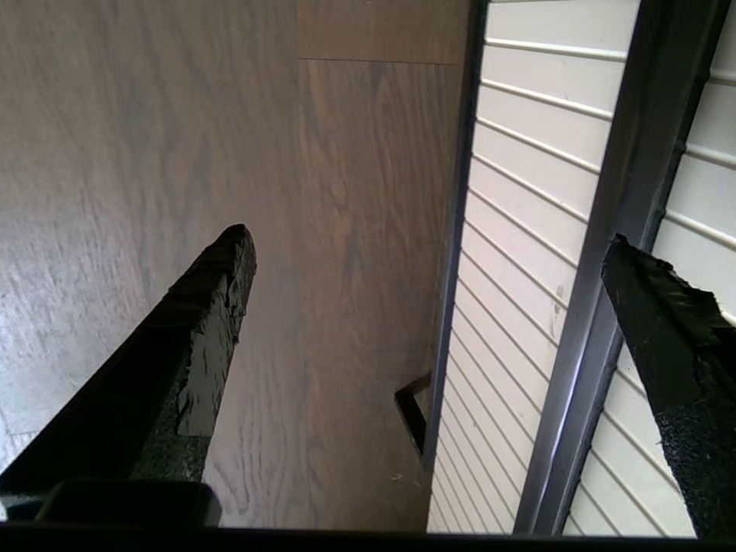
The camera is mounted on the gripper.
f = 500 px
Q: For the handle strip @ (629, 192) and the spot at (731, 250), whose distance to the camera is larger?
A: The handle strip @ (629, 192)
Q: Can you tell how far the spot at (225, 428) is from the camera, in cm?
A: Roughly 49.4 centimeters
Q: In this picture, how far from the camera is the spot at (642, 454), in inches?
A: Roughly 6.8 inches
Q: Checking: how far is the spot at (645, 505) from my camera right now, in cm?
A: Roughly 17.4 centimeters
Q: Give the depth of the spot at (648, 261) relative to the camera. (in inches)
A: Roughly 4.4 inches
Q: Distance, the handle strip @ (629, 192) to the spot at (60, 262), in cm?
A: Roughly 39.2 centimeters
